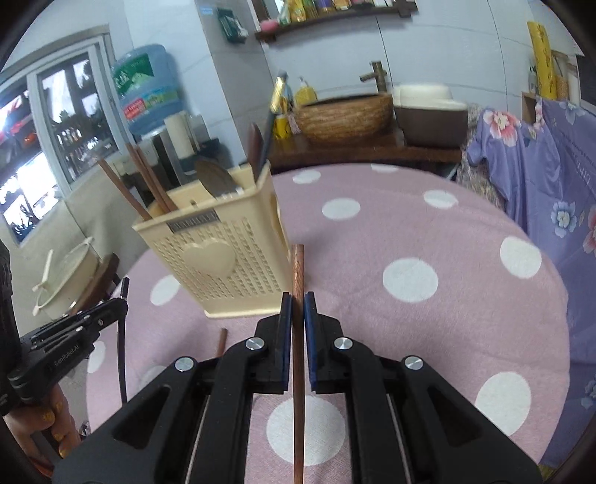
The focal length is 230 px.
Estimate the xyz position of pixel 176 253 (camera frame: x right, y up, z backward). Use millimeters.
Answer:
(-121, -12, -207)

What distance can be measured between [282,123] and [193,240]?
0.963 metres

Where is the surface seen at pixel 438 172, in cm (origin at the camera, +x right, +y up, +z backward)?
(45.2, 22.1, -60.8)

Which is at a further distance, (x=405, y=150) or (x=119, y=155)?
(x=119, y=155)

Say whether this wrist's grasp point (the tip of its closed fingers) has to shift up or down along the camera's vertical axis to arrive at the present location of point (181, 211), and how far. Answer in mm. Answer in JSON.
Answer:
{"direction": "up", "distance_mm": 62}

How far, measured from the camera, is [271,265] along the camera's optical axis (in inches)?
8.50

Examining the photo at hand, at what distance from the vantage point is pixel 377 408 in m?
0.043

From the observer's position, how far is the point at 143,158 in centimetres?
21.9

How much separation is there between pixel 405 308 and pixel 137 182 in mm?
1098

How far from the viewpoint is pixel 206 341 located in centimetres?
25.1

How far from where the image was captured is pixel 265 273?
223 mm

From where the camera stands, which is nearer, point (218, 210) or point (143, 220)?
point (218, 210)

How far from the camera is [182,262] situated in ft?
0.704

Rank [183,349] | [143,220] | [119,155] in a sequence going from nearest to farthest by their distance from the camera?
[143,220] < [183,349] < [119,155]

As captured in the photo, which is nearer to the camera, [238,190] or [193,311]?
[238,190]

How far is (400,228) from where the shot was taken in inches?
12.74

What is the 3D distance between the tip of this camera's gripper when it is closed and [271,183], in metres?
0.125

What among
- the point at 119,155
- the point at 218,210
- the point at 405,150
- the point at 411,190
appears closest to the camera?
the point at 218,210

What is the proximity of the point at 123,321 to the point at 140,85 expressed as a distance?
35.49 inches

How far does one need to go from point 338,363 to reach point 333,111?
2.356ft

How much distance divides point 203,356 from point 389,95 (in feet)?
2.881

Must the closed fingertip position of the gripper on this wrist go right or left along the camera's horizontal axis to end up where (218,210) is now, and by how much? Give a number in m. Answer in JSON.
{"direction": "left", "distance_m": 0.063}

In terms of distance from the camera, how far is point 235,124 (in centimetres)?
82.1

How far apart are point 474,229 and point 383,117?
0.548 meters

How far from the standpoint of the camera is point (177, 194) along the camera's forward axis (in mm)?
239

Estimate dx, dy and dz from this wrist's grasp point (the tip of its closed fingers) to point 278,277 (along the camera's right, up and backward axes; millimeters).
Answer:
(-19, 0, -98)

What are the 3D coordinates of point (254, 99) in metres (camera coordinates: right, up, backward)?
(-0.194, 0.655, -0.898)
